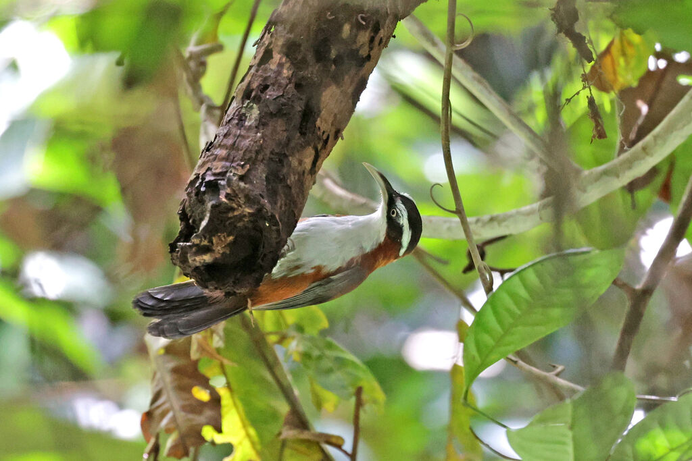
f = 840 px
Question: between the surface at (94, 85) and the green leaf @ (537, 304) which is further from camera
(a) the surface at (94, 85)
(b) the green leaf @ (537, 304)
Answer: a

Question: How far away from the viewer does the surface at (400, 146) sit?
(a) 143.9 centimetres
(b) 83.7 centimetres
Answer: b

Question: For this image, determine the depth of the surface at (498, 0).
(a) 70.1 centimetres
(b) 49.8 centimetres
Answer: b

Question: If I drew a straight line from the bird @ (298, 266) to the green leaf @ (537, 304), how long would it be?
(a) 18.0 centimetres
(b) 39.7 centimetres
(c) 59.0 centimetres
(d) 26.7 centimetres
Answer: a

Question: Pick the nearer of the bird and the surface at (533, 326).
(a) the surface at (533, 326)
(b) the bird
Answer: a

Question: How far is the surface at (94, 85) away from the surface at (400, 146)?
(a) 67.5 centimetres
(b) 33.1 centimetres
Answer: b

